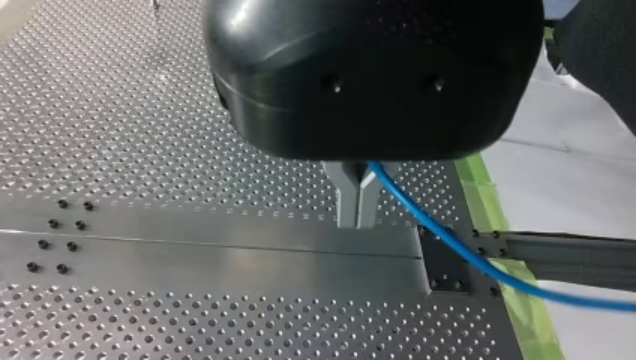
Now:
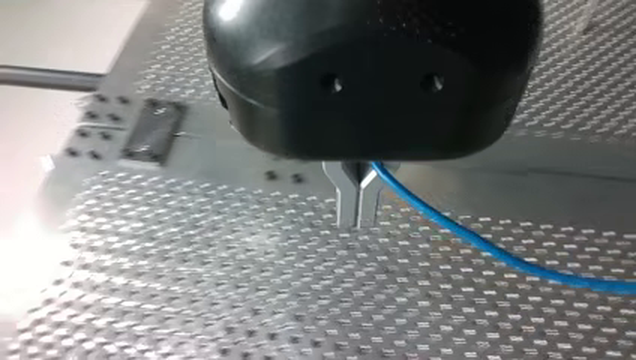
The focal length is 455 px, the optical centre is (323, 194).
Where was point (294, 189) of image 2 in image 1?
[57, 281]
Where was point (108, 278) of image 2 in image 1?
out of view
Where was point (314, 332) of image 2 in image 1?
out of view
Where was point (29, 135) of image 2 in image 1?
out of view
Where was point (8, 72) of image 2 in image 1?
out of view
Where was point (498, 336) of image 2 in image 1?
out of view
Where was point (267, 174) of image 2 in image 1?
[29, 267]
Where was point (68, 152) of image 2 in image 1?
out of view
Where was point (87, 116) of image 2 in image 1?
out of view
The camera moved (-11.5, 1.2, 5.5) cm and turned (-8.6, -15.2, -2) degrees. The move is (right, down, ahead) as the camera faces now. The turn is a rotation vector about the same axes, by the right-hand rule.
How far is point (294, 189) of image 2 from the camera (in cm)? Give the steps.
In image 1: (57, 281)
Lens distortion: small
Without the rotation = (57, 281) rotated by (8.6, 15.2, 2) degrees = (201, 200)
Parallax in x = 201 - 294 = -93 px
Pixels from centre = 201 - 323 = -122 px
Depth = (focal length * move right - pixels from centre * move ahead) / parallax = (455 * (-11.5) - (-122) * 5.5) / (-93) = (-5232.5 - (-671)) / (-93) = -4561.5 / (-93) = 49.0 cm
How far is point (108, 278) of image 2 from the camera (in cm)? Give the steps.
In image 1: out of view, so can't triangulate
Estimated depth ~ 44.9 cm
